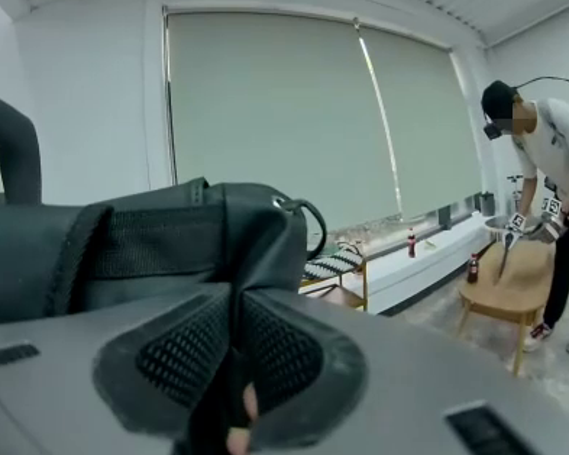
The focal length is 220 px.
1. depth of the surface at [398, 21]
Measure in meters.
1.449
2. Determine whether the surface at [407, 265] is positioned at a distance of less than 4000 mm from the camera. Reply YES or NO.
YES.
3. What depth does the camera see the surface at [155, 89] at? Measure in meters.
0.891
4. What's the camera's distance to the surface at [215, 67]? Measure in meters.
1.139
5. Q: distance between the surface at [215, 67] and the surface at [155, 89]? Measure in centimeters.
47.3
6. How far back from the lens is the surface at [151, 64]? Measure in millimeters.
851
